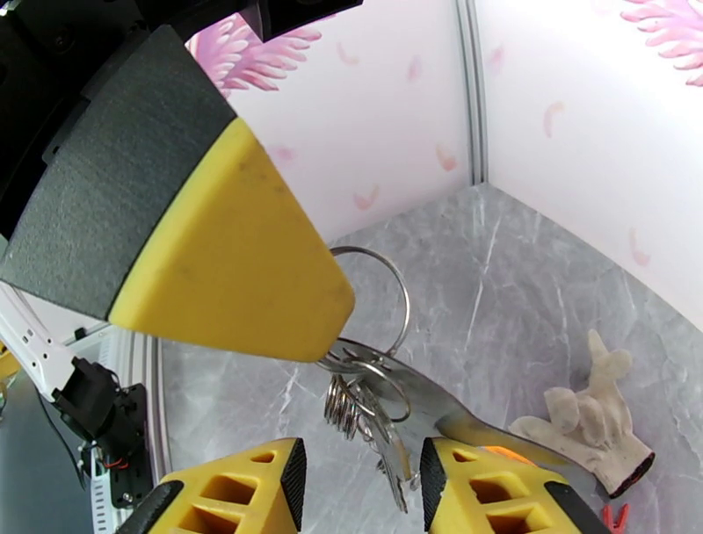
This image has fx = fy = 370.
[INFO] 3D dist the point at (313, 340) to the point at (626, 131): 570 millimetres
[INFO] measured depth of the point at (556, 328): 430 millimetres
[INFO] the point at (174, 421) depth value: 409 millimetres
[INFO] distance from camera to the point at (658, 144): 358 millimetres
